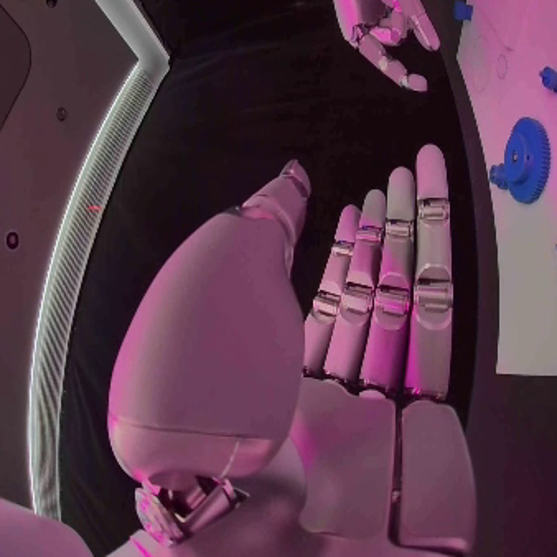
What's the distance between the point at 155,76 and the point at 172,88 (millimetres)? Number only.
271
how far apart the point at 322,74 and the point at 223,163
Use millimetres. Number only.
480
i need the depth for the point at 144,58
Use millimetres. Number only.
1018
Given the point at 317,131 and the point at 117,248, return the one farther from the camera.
point at 117,248
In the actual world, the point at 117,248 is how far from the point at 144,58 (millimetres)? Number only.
1050
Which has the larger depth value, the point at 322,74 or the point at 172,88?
point at 172,88
